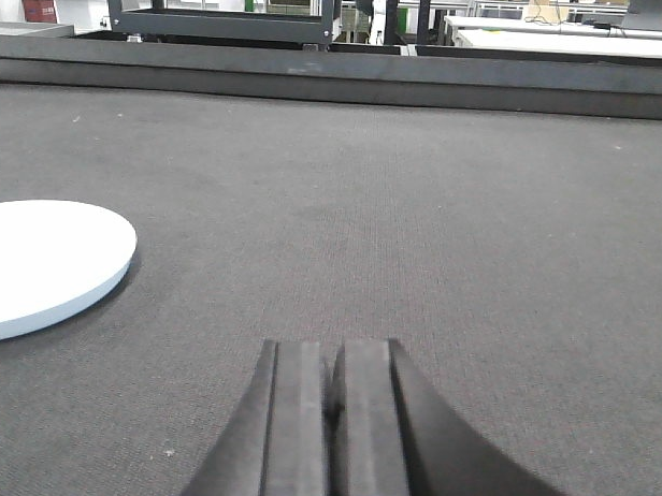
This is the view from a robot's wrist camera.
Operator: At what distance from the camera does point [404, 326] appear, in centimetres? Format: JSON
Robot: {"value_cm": 36.6}
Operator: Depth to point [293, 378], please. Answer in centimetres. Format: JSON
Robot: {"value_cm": 9.9}
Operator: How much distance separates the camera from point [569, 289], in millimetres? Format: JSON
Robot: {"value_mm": 421}
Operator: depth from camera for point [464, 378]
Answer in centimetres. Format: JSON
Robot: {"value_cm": 32.4}
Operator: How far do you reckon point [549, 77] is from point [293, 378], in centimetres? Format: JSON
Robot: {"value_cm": 92.4}
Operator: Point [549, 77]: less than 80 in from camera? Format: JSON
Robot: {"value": true}
